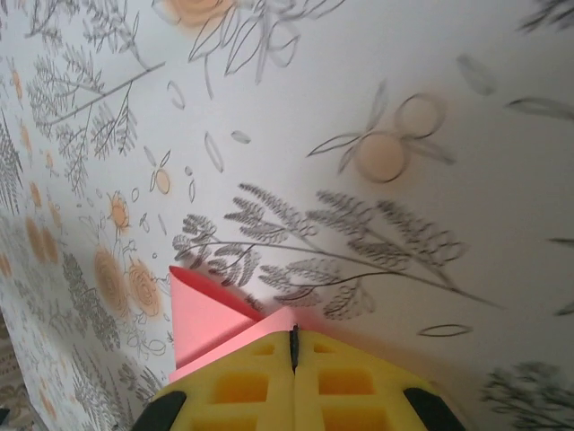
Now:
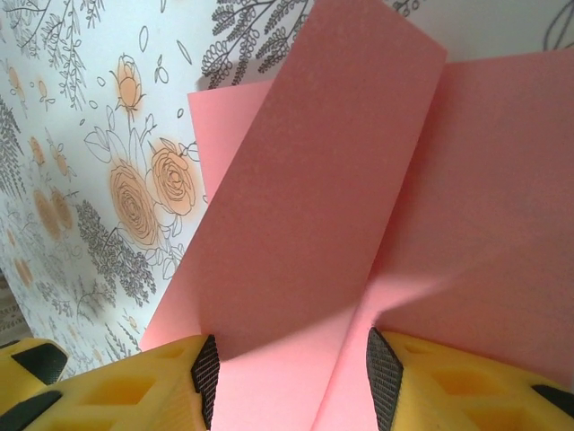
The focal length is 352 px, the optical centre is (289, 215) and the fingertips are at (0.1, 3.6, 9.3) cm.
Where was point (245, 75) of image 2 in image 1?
[199, 268]
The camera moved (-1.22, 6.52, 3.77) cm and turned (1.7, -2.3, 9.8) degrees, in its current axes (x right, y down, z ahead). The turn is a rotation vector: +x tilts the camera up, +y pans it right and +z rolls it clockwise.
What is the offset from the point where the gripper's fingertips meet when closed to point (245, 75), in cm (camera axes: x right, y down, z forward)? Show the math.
Match in image 1: (199, 268)
Lens distortion: small
Corrected for the turn = (199, 268) rotated by (-1.7, 2.3, -9.8) degrees = (225, 291)
Disparity in y = 291 - 75 = 216 px
Pixels from centre = 291 - 215 = 76 px
Depth = (focal length * move down - pixels from centre * move ahead) / disparity = (352 * 6.52 - 76 * 3.77) / 216 = (2295.04 - 286.52) / 216 = 2008.52 / 216 = 9.3 cm
Right of the camera = (x - centre x) * depth / focal length = (245 - 289) * 9.3 / 352 = -1.2 cm
Down from the camera = (y - centre y) * depth / focal length = (75 - 215) * 9.3 / 352 = -3.7 cm
Offset = (right, down, depth) - fingertips = (-1.2, -3.7, 9.3) - (0.1, 3.6, 9.3) = (-1.3, -7.3, 0.0) cm
Between the fingers? no
